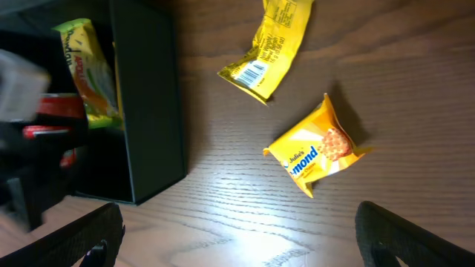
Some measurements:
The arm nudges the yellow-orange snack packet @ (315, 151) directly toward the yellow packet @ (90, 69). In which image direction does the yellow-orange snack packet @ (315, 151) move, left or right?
left
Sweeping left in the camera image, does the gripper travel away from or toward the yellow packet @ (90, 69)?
toward
